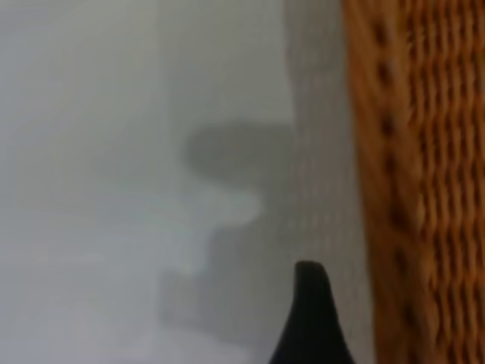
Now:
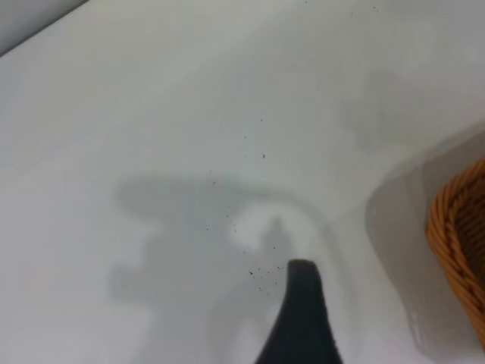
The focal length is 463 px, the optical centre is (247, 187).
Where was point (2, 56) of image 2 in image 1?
out of view
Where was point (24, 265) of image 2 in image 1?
out of view
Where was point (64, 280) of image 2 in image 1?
[18, 259]
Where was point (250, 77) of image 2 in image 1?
out of view
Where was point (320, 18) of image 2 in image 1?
out of view
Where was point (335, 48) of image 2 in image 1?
out of view
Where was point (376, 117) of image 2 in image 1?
out of view
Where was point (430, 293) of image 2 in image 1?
out of view
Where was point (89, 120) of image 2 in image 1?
[95, 24]
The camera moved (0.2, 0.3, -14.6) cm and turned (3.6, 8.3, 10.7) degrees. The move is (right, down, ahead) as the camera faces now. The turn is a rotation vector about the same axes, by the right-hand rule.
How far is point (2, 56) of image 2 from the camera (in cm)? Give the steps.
Match in image 1: out of view, so can't triangulate
Depth ~ 38.1 cm
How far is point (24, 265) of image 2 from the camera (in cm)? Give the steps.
Match in image 1: out of view, so can't triangulate
Depth ~ 36.5 cm
